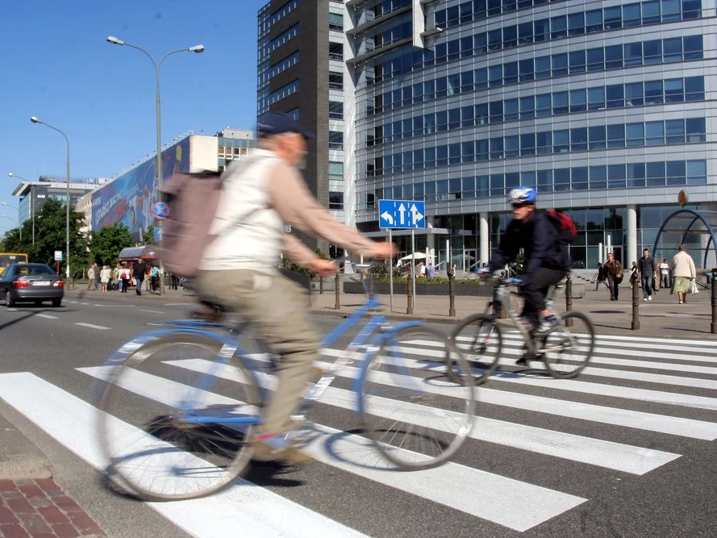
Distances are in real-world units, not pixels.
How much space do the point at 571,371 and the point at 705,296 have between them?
67.6 ft

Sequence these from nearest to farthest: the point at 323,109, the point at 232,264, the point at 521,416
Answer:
1. the point at 232,264
2. the point at 521,416
3. the point at 323,109

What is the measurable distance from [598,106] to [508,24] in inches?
378

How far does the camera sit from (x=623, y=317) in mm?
16141

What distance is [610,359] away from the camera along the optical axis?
29.8 feet

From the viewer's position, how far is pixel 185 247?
3385mm

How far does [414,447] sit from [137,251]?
196ft

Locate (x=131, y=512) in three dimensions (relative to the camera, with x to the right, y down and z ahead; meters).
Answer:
(-1.12, 1.21, 3.55)

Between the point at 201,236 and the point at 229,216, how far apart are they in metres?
0.17

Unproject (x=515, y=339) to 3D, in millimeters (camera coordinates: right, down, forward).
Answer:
(1663, 751, 7535)

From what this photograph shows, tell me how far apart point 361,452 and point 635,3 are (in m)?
50.8

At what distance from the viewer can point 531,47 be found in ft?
170

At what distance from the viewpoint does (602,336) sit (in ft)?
40.1

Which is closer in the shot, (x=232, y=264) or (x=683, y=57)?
(x=232, y=264)

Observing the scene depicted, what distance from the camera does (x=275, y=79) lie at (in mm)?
73732

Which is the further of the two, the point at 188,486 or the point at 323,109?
the point at 323,109

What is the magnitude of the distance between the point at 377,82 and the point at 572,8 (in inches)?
786

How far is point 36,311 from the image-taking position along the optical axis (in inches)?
802

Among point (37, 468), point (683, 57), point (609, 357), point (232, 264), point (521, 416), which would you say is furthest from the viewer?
point (683, 57)

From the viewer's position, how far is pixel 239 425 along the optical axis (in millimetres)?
3620

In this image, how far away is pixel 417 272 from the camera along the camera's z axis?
38297 mm

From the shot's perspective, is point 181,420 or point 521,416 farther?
point 521,416

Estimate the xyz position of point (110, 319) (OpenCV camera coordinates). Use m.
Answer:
(-5.77, 1.18, 16.59)
